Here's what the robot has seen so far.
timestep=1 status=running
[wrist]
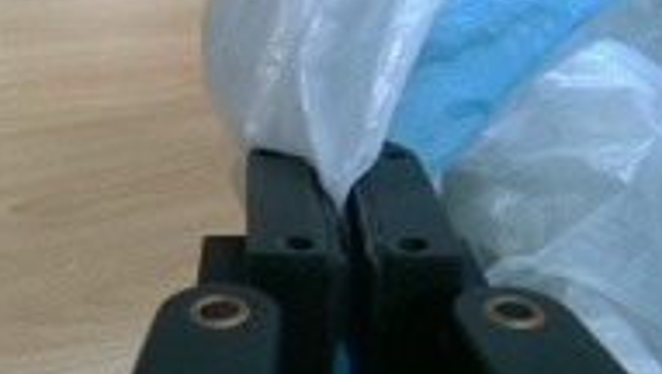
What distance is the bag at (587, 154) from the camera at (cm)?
16.6
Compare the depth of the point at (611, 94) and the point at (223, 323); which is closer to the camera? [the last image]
point at (223, 323)
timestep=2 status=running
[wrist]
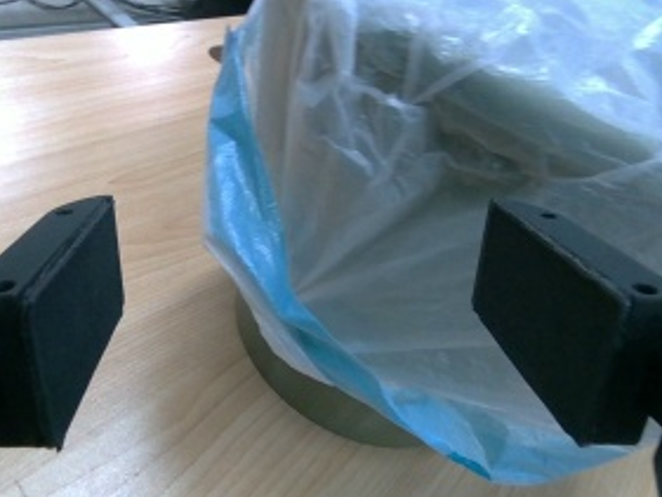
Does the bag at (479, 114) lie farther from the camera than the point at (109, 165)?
no
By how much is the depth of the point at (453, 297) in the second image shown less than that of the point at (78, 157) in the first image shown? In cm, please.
20.1
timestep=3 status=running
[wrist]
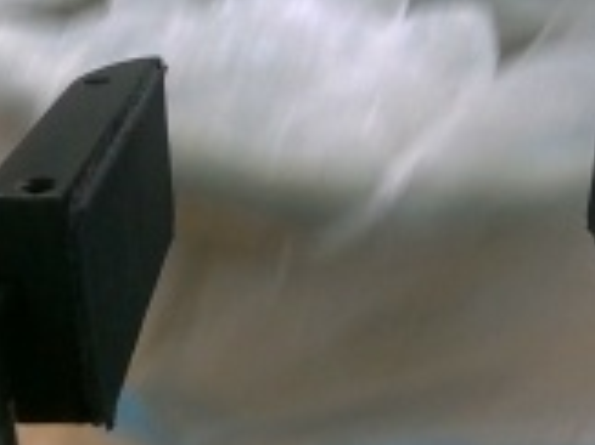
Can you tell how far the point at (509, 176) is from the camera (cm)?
13.0
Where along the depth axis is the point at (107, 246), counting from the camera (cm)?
8.4
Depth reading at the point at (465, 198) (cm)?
12.9
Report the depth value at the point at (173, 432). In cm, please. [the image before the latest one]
23.6
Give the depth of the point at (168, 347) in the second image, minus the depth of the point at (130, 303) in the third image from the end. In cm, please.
-5.6
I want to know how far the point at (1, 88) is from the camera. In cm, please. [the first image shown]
37.8
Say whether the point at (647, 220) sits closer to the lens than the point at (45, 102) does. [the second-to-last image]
yes
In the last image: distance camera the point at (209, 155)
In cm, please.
13.1
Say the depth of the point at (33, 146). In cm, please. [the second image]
33.7
